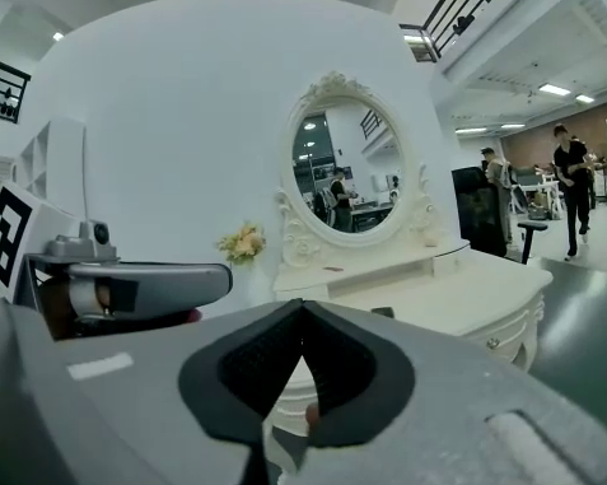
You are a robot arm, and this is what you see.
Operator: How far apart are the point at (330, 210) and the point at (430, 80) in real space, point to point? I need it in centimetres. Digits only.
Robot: 339.8
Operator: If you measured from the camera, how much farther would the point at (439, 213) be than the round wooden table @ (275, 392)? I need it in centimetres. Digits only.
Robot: No round wooden table visible
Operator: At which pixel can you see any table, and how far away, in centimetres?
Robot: (470, 295), 45.5 cm
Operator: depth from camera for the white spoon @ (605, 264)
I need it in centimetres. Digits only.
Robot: Not in the image
